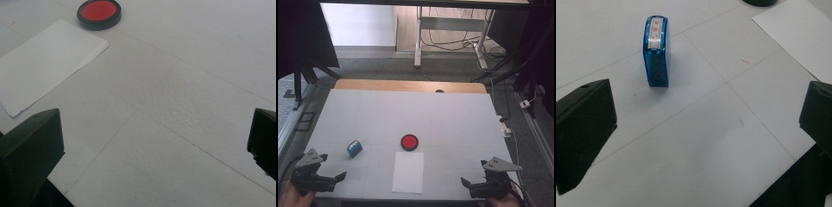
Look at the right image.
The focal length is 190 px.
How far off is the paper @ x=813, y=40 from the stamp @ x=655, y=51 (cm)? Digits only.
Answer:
22.4
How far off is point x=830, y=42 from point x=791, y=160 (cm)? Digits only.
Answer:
18.6
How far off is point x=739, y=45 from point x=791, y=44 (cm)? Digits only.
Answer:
7.3
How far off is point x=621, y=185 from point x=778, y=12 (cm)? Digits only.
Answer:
30.2
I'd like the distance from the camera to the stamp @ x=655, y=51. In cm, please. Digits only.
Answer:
15.9
